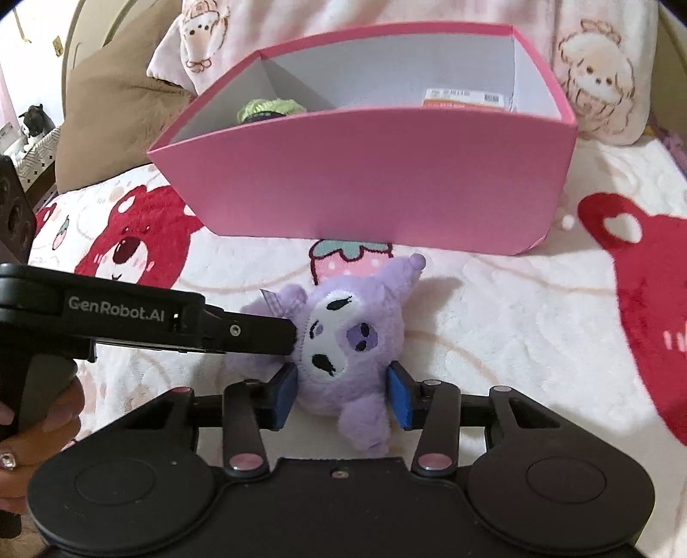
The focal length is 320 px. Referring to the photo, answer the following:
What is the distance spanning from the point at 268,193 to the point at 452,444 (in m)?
0.196

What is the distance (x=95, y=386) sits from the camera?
8.37 inches

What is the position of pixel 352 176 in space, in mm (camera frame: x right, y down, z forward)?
(8, -70, 176)

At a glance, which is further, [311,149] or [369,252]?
[369,252]

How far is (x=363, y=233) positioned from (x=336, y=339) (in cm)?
11.0

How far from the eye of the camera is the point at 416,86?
0.281 meters

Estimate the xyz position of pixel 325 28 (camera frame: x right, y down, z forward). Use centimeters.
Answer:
(-1.6, -30.0, 26.3)

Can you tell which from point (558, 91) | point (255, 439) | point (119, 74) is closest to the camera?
point (255, 439)

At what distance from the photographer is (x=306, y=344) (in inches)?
5.30

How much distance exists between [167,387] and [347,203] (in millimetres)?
178

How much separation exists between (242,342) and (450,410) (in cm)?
7.9

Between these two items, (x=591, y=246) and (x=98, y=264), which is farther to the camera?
(x=98, y=264)

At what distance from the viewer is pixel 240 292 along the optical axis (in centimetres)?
23.3

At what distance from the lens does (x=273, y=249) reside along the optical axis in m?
0.251

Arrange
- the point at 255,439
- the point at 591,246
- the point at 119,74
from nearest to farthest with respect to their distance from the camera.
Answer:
the point at 255,439 < the point at 591,246 < the point at 119,74

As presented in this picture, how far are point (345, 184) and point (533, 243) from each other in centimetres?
12.3

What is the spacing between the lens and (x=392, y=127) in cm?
13.8

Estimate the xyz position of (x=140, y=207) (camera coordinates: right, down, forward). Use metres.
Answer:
(-0.264, -0.119, 0.353)

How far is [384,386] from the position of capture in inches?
5.07

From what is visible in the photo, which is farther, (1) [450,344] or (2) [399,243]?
(2) [399,243]

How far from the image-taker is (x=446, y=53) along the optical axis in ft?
0.765

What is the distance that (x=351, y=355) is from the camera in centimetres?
13.0

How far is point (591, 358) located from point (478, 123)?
5.49 inches
